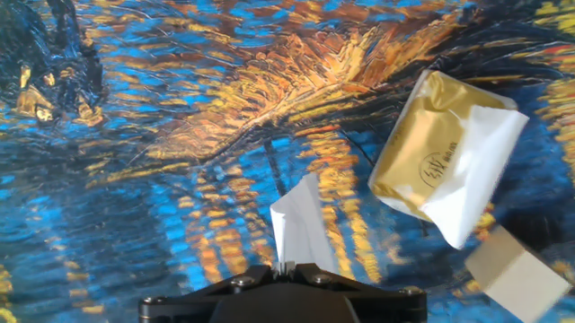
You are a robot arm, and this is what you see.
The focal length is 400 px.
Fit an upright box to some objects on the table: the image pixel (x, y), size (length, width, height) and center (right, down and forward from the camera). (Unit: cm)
1. gold tissue pack: [446, 154], [12.8, 8.9, 8.1], [13.8, -0.9, 37.3] cm

